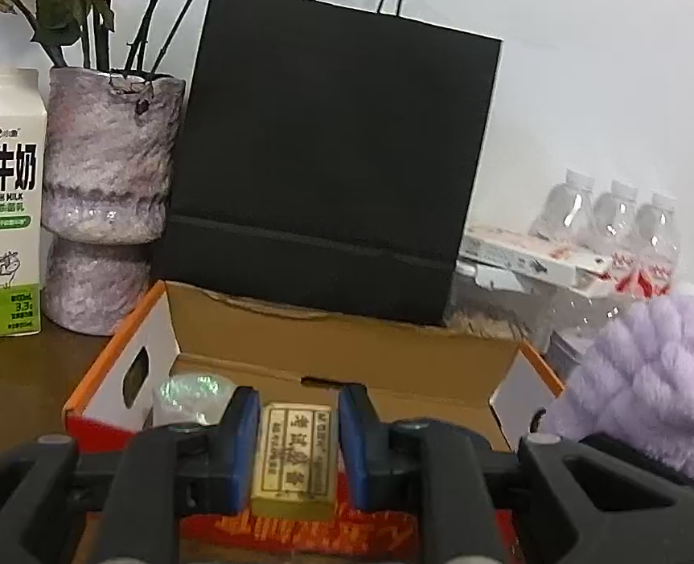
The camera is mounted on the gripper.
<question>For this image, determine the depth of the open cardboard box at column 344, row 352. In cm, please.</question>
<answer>About 52.9cm</answer>
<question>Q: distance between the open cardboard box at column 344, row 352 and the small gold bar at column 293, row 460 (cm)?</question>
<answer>About 40.1cm</answer>
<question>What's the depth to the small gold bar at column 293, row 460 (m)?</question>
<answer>About 0.129m</answer>
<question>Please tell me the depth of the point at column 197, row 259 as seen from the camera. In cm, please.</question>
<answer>About 51.3cm</answer>
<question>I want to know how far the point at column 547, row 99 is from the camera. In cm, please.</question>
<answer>About 61.6cm</answer>
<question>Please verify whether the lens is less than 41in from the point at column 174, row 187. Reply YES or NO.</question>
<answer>YES</answer>
